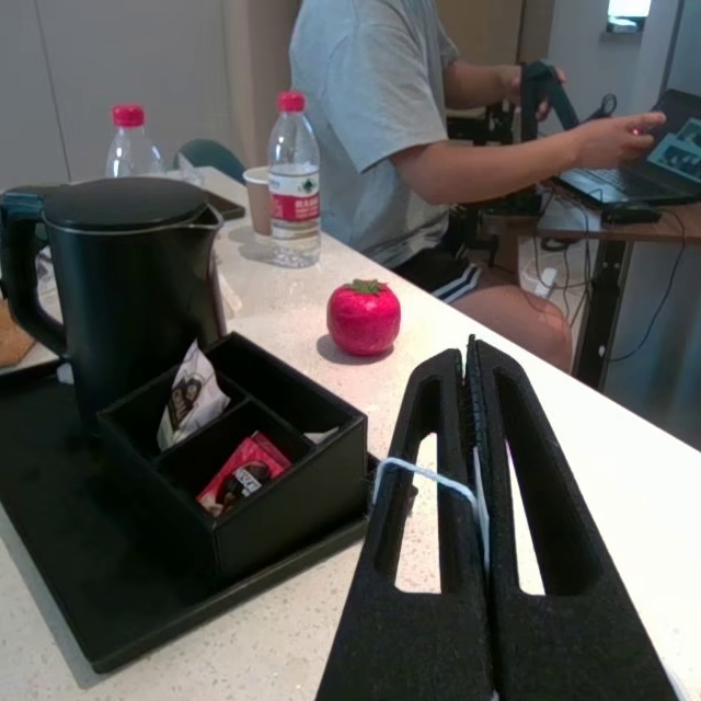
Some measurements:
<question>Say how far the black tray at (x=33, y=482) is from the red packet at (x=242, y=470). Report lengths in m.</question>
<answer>roughly 0.182 m</answer>
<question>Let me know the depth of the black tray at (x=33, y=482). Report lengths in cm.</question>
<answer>roughly 53.5 cm</answer>
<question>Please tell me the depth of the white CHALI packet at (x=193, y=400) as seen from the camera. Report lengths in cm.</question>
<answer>roughly 50.3 cm</answer>
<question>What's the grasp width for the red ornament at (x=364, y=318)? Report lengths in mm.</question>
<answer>roughly 74 mm</answer>
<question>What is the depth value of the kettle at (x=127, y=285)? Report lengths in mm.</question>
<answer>roughly 513 mm</answer>
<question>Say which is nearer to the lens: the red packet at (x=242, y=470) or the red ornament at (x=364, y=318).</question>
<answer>the red packet</answer>
